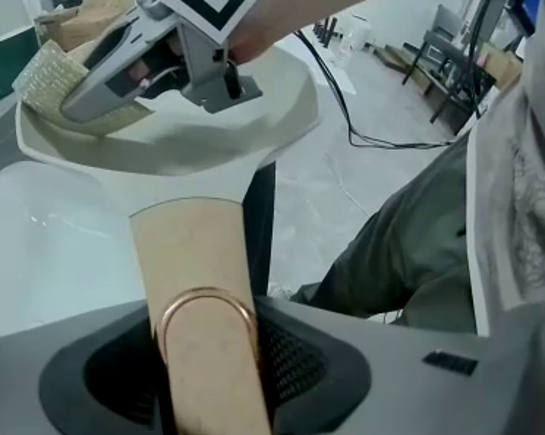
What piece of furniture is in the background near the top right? A dark chair
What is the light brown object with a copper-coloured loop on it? It is the handle of a cream-coloured pan.
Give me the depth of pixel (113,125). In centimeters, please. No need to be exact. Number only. 17
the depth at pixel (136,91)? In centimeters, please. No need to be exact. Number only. 13
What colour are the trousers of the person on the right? The trousers are dark green.
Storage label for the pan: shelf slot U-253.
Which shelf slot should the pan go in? The pan should go in shelf slot U-253.
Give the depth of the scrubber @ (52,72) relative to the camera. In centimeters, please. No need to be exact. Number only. 9
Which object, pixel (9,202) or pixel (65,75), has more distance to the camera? pixel (9,202)
